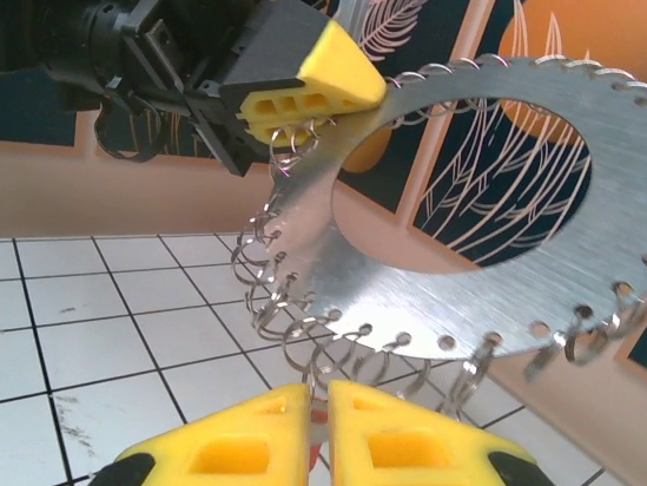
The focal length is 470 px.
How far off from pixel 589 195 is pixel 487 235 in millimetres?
558

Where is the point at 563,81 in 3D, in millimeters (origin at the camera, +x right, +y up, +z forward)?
(87, 58, 169)

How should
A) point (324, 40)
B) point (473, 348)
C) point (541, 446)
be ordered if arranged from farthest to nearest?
point (541, 446), point (324, 40), point (473, 348)

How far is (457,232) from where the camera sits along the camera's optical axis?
2.319ft

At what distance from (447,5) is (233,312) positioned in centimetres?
55.5

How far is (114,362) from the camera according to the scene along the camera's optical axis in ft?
1.53

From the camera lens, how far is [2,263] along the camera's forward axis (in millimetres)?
562

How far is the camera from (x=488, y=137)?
665mm

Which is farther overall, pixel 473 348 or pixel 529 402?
pixel 529 402

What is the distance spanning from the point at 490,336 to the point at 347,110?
12.0cm

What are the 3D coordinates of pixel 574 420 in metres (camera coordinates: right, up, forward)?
(0.308, -0.218, 0.579)

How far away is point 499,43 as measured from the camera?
64.2 cm

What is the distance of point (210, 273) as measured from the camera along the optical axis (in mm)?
683

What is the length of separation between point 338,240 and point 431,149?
2.050 feet

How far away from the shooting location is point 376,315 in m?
0.14

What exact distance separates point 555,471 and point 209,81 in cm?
53.0

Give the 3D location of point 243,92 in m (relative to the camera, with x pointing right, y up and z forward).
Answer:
(-0.034, 0.065, 0.198)

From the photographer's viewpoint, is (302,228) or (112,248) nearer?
(302,228)

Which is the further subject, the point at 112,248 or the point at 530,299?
the point at 112,248

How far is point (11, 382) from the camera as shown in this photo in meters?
0.41

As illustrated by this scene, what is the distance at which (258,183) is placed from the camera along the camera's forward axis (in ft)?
2.99

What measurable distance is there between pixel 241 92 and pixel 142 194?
638mm

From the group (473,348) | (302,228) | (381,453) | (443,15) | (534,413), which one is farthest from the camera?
(443,15)
